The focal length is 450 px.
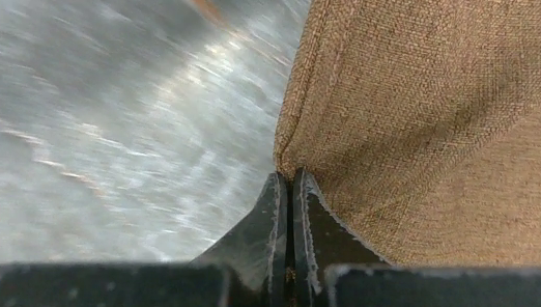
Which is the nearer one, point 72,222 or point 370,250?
point 370,250

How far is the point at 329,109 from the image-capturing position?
0.167 metres

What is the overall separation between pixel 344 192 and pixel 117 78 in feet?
0.322

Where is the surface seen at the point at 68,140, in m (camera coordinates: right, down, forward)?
(-0.078, -0.005, 0.179)

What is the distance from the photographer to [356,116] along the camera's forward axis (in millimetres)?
167

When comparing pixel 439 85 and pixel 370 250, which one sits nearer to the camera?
pixel 370 250

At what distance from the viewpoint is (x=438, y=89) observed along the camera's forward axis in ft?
0.549

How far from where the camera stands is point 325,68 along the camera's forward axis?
0.165 metres

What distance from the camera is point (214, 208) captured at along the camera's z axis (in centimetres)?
18.2

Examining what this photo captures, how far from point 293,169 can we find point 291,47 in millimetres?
49

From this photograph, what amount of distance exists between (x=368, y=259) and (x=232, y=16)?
4.86 inches

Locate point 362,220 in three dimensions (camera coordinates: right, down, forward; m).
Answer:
(0.036, 0.026, 0.175)

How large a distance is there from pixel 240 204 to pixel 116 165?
0.051 meters

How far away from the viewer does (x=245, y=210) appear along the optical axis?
0.596 feet

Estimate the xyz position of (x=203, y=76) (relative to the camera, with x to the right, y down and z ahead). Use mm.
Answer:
(-26, -30, 176)

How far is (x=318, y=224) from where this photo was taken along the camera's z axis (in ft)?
0.327

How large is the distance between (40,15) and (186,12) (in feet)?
0.181

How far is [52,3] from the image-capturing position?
0.173 metres

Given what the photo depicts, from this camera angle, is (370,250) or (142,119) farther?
(142,119)

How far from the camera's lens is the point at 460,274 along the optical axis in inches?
1.32

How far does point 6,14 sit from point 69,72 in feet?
0.105
